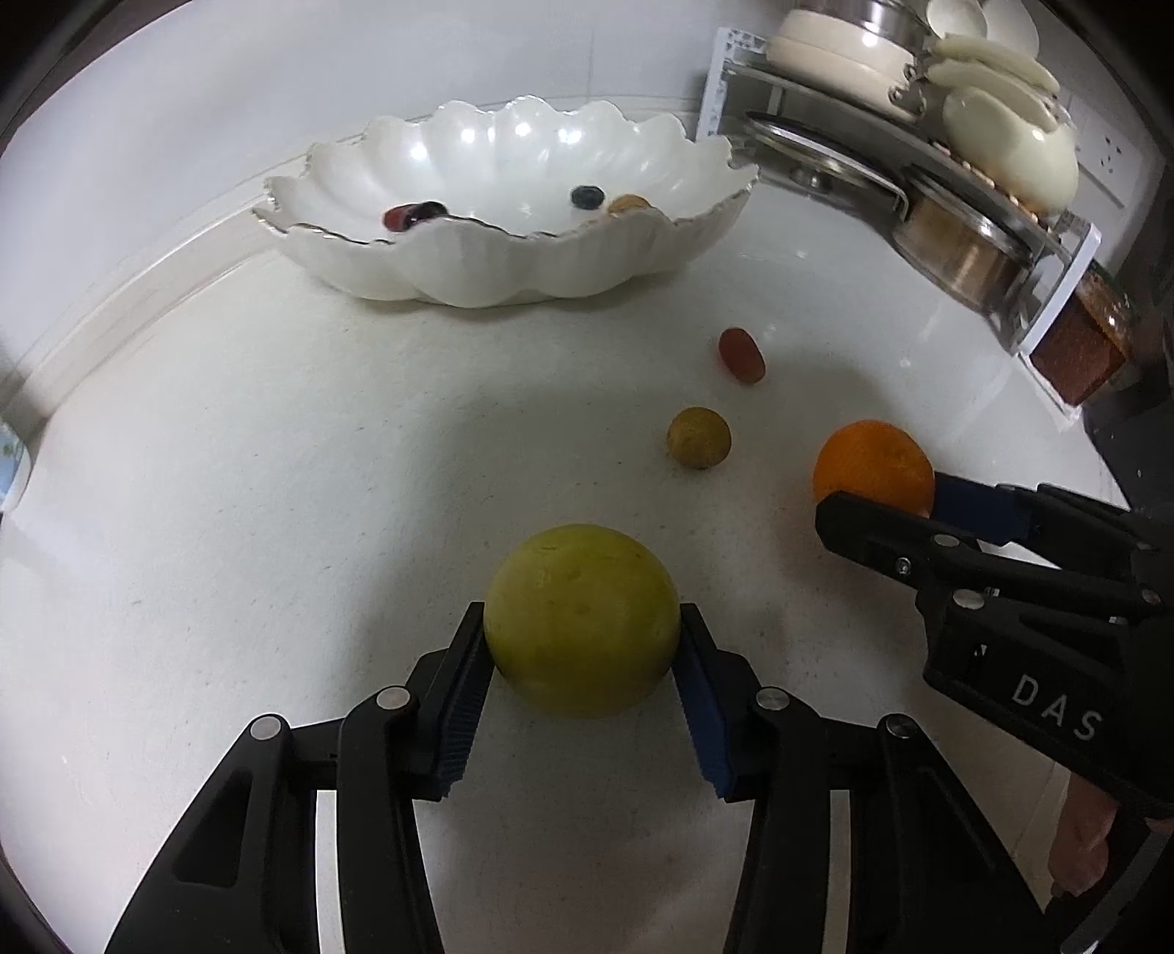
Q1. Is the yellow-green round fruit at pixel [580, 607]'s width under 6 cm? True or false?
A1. True

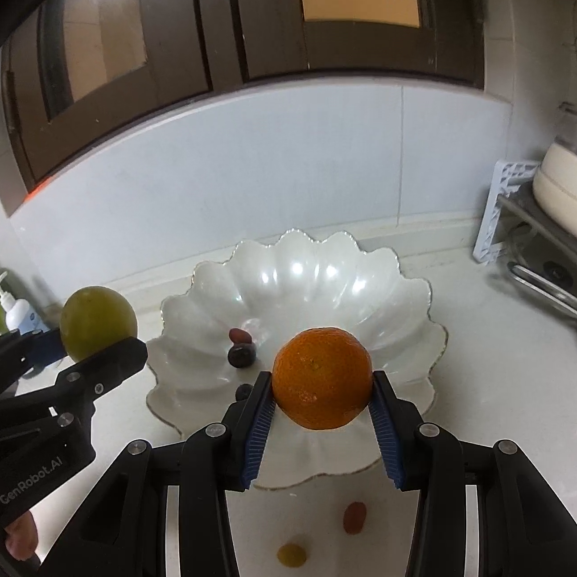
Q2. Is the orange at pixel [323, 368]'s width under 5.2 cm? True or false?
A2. True

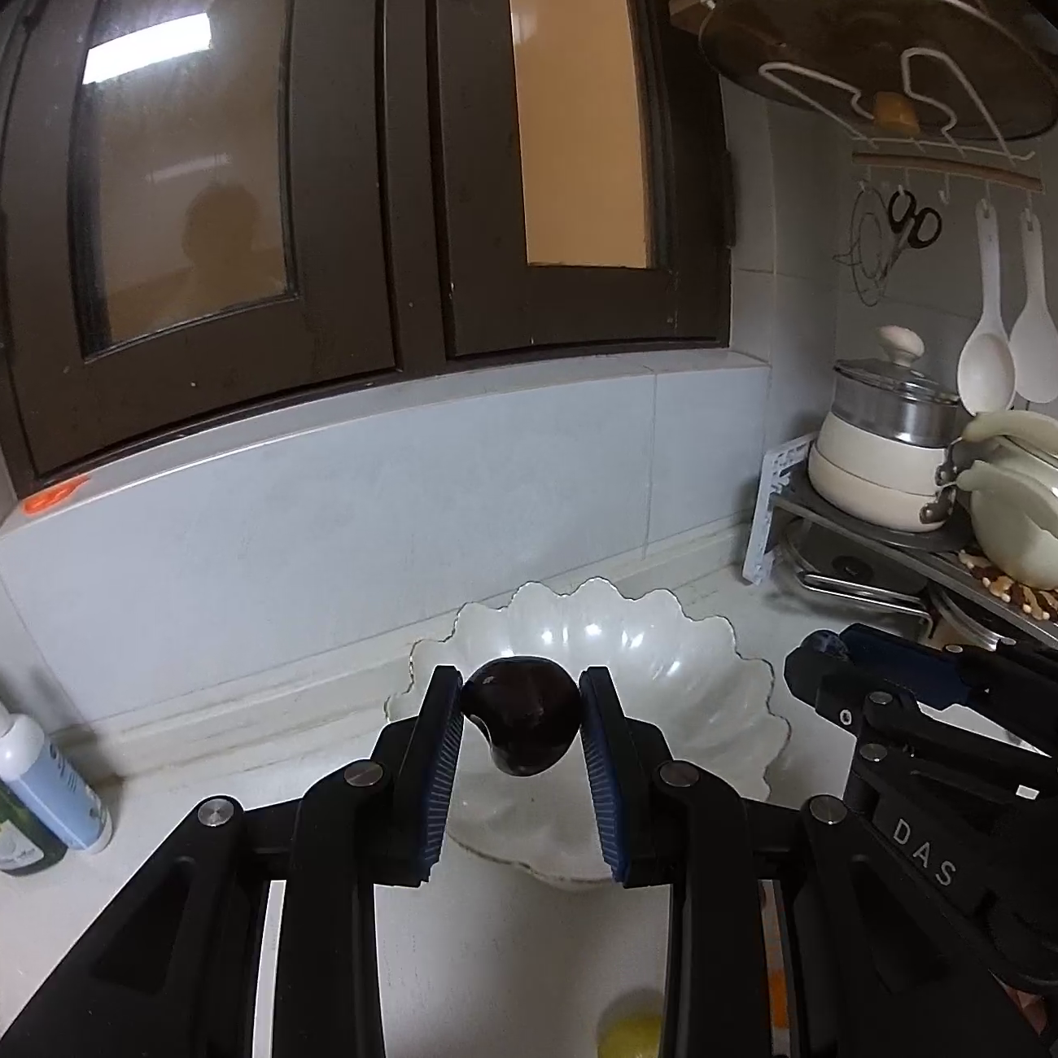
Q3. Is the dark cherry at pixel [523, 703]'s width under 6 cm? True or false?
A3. True

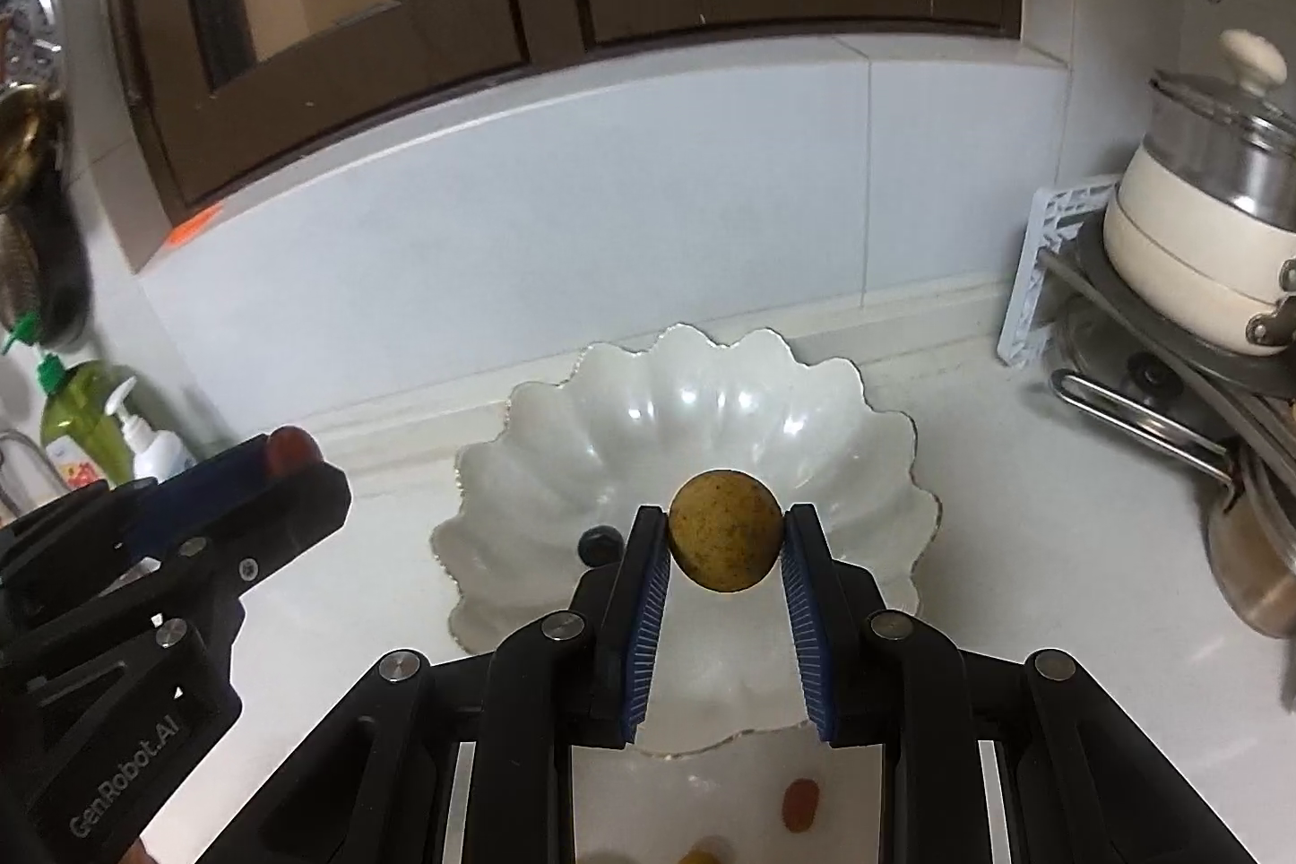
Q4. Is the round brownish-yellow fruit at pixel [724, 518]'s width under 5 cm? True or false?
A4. True

